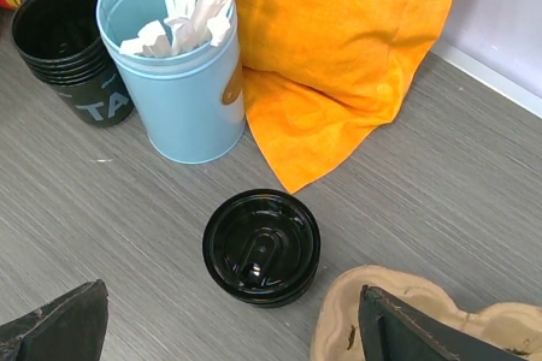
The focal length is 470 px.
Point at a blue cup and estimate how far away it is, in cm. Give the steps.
Pixel: (187, 95)
Opposite edges: (125, 85), (236, 32)
Size in the image = √((236 - 125)² + (85 - 32)²) = 123 px
Actual size ≈ 10.0 cm
Depth = focal length × actual size / size in the image = 470 × 10.0 / 123 = 38.2 cm
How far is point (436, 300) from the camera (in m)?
0.362
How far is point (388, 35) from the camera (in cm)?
41.7
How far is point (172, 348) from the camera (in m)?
0.426
